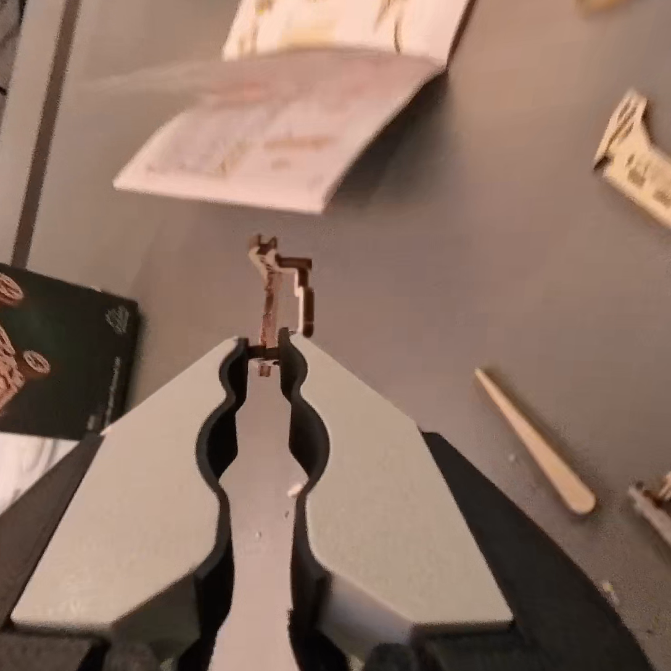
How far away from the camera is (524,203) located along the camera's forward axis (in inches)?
7.39

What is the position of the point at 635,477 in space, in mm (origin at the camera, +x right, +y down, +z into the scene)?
(80, 40, 146)

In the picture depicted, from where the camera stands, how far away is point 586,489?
14.8cm

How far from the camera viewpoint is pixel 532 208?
0.186m

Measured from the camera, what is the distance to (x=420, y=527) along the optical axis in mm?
75

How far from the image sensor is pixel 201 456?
0.279 feet

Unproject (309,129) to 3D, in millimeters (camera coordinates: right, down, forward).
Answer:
(-14, -85, 222)

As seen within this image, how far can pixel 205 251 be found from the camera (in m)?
0.288

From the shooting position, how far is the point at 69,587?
0.059 m

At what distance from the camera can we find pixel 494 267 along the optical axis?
0.187 metres

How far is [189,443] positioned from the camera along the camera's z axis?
0.087 m

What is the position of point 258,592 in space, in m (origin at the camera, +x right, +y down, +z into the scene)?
(-0.035, 0.114, 0.203)
